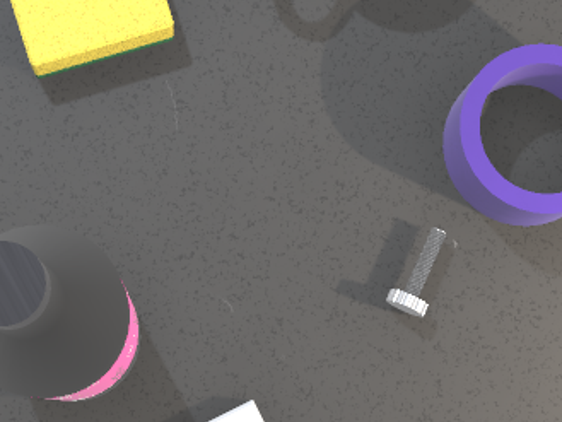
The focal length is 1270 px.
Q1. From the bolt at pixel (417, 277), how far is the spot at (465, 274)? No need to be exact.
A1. 0.04 m

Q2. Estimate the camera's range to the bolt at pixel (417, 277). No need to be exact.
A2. 0.74 m

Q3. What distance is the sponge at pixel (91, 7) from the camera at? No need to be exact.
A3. 0.74 m

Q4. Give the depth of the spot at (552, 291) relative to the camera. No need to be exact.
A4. 0.76 m

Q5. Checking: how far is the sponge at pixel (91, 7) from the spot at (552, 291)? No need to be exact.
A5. 0.32 m

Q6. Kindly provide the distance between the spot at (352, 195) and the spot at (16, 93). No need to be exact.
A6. 0.21 m

